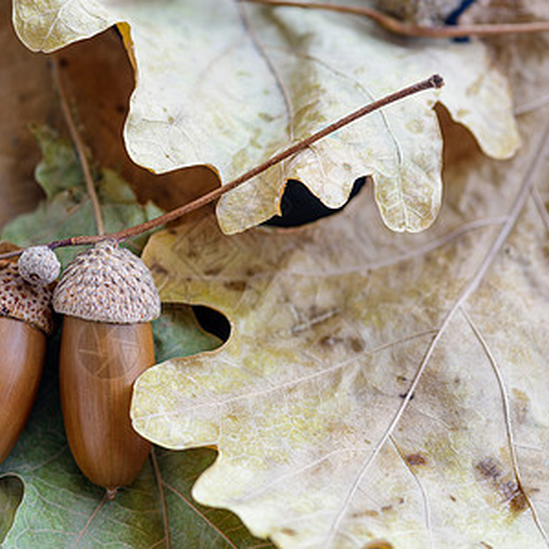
the acorn @ (105,359), width
Answer in meters.
0.013 m.

From this photo, how wide is the textured acorn cap @ (108,286), in meters?
0.014 m.

I'd like the real length of the acorn @ (105,359), please.
(a) 0.036 m
(b) 0.023 m
(a)

How far off is the twig @ (229,185) from whoever took this picture?
(a) 0.675 m
(b) 0.325 m
(c) 0.157 m
(c)

